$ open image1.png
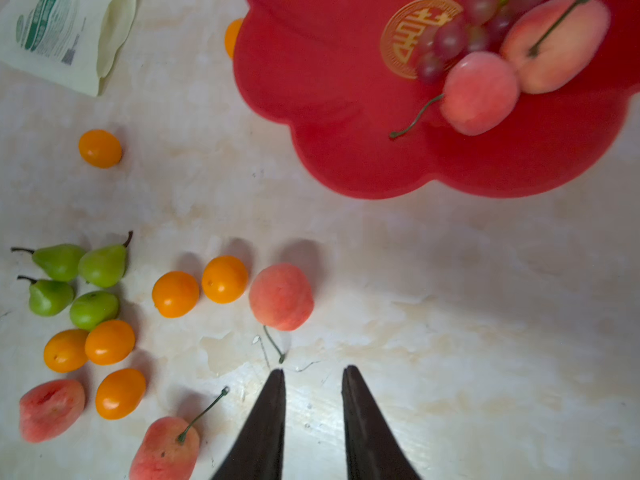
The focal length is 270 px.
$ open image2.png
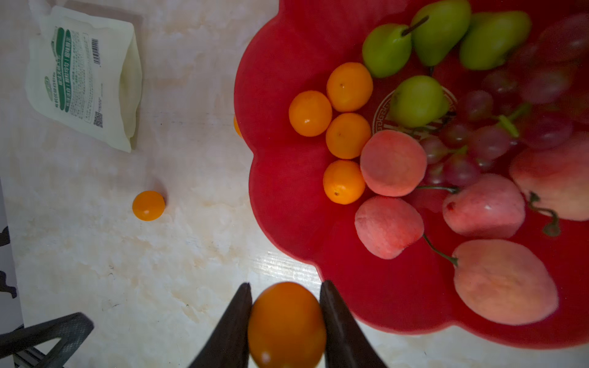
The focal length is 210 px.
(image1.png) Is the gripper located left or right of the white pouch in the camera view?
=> right
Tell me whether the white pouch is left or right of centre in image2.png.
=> left
